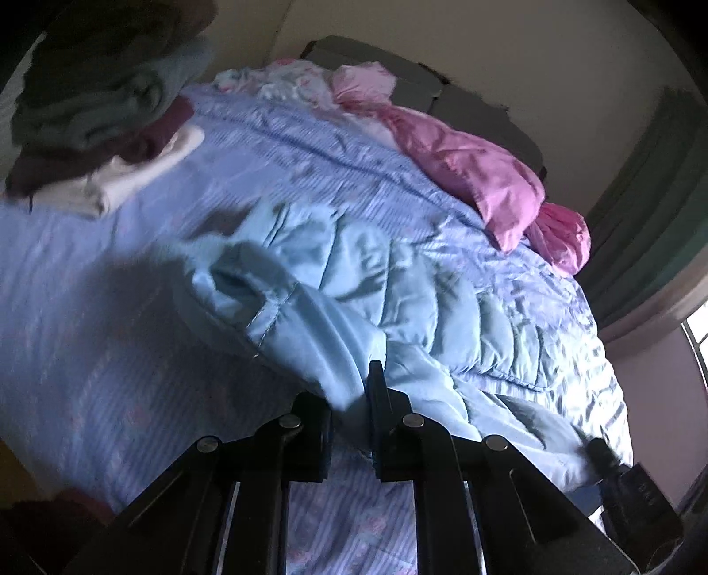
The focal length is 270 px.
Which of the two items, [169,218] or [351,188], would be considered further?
[351,188]

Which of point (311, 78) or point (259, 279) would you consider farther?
point (311, 78)

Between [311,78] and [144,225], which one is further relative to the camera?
[311,78]

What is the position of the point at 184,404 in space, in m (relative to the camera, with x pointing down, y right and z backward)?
(0.079, -0.124, -0.166)

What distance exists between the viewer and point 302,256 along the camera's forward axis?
9.66 inches

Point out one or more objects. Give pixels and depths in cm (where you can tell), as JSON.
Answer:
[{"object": "pink pillow", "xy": [478, 173], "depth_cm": 54.0}, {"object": "striped bedspread", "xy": [111, 345]}, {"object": "pants", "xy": [398, 283], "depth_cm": 27.8}]

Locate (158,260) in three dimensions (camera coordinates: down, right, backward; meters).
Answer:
(-0.040, -0.192, -0.220)

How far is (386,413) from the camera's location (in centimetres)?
8.5

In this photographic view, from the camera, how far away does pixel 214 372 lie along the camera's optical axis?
0.190 meters

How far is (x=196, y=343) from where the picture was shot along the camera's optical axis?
19.6 centimetres

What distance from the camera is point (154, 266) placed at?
0.705 feet

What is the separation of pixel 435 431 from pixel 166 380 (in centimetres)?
19.5

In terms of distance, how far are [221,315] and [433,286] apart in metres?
0.245

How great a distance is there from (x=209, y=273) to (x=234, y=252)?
21 millimetres

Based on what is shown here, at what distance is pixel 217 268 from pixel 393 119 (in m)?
0.697

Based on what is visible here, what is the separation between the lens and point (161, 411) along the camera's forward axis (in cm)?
15.4

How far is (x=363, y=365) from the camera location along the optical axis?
0.116 metres

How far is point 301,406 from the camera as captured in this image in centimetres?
9.1
